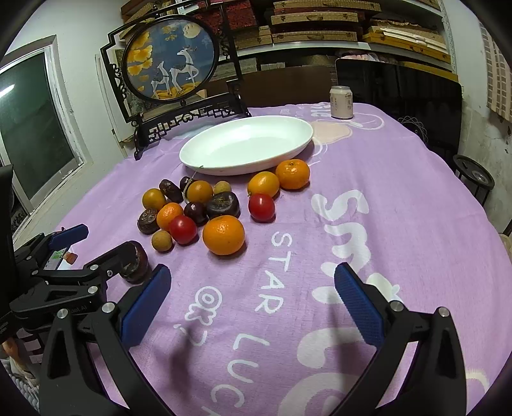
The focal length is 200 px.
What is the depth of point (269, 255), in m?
0.183
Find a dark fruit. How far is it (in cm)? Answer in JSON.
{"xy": [224, 203], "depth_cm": 22.9}
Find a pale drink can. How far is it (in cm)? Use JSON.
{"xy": [342, 104], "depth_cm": 43.3}
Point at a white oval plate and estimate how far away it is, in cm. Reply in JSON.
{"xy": [248, 145], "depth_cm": 39.2}
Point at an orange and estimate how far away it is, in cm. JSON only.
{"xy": [223, 233], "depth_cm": 17.6}
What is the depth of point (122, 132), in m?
1.228
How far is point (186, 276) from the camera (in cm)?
18.1
